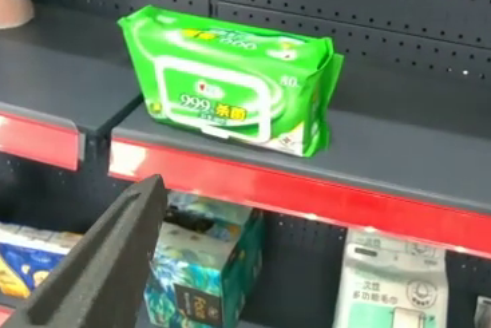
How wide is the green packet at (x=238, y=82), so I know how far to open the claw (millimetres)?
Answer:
Something like 106 mm.
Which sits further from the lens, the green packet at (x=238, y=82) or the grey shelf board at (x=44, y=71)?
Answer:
The more distant is the grey shelf board.
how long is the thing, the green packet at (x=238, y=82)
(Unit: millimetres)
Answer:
Maybe 182 mm.
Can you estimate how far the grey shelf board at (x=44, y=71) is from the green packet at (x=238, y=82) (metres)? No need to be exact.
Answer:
~0.26 m
